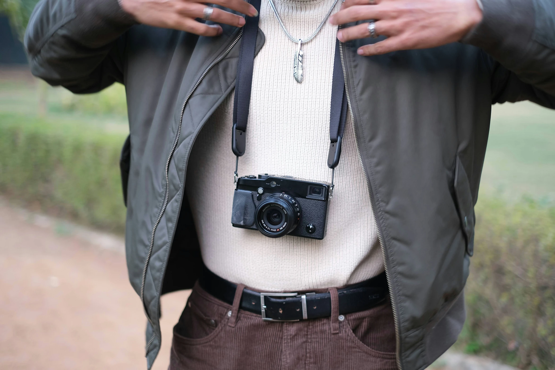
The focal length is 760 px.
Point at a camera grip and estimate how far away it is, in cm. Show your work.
Location: (243, 208)
Endpoints: (242, 190), (243, 226)
Span in the image = √((243 - 242)² + (226 - 190)²) = 36 px
True span ≈ 5.3 cm
Depth = focal length · true span / span in the image = 760 · 5.3 / 36 = 111.9 cm
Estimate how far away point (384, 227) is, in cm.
106.2
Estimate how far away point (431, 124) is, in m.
1.059
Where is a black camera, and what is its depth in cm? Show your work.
Location: (280, 206)
Endpoints: (233, 200), (327, 211)
Span in the image = √((327 - 233)² + (211 - 200)²) = 95 px
True span ≈ 13.8 cm
Depth = focal length · true span / span in the image = 760 · 13.8 / 95 = 110.4 cm
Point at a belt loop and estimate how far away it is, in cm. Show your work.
Location: (334, 310)
Endpoints: (333, 288), (335, 333)
Span in the image = √((335 - 333)² + (333 - 288)²) = 45 px
True span ≈ 6.8 cm
Depth = focal length · true span / span in the image = 760 · 6.8 / 45 = 114.8 cm
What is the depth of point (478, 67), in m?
1.096
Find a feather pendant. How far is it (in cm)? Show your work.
Location: (298, 64)
Endpoints: (298, 82), (299, 40)
Span in the image = √((299 - 298)² + (82 - 40)²) = 42 px
True span ≈ 6.2 cm
Depth = focal length · true span / span in the image = 760 · 6.2 / 42 = 112.2 cm
